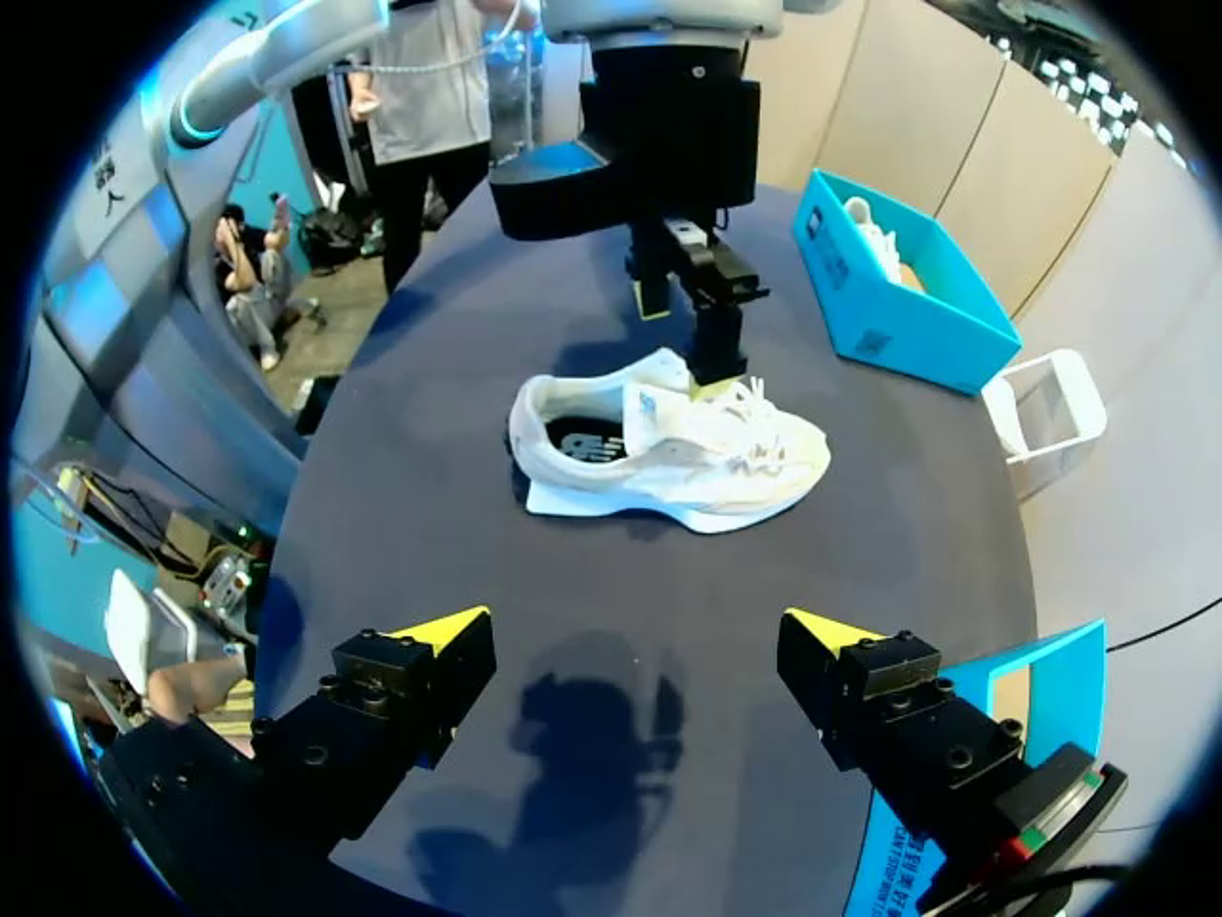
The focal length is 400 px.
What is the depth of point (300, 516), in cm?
32.1
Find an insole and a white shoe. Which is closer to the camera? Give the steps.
Insole: at (592, 440), depth ≈ 34.3 cm
White shoe: at (718, 438), depth ≈ 29.1 cm
Compare the depths: 29.1 < 34.3
Closer to the camera: white shoe
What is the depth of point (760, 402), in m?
0.323
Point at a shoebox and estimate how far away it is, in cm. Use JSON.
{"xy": [948, 335], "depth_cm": 40.2}
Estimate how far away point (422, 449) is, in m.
0.371
